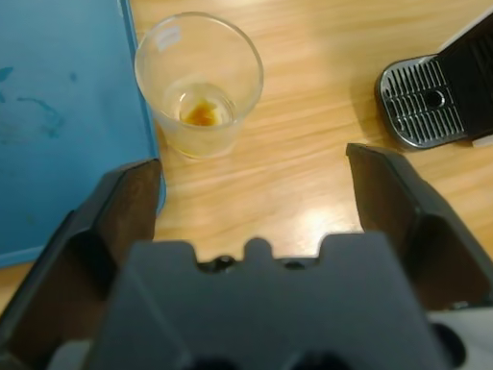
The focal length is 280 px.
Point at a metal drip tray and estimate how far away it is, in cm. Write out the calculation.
Pixel: (421, 102)
Edge pixels: (403, 61), (432, 146)
Size in the image = sqrt((432 - 403)^2 + (146 - 61)^2) = 90 px
True size: about 8.2 cm
Distance = focal length * true size / size in the image = 280 * 8.2 / 90 = 25.5 cm
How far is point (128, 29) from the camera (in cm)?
24.4
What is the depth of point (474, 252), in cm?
6.4
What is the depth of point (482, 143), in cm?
27.3
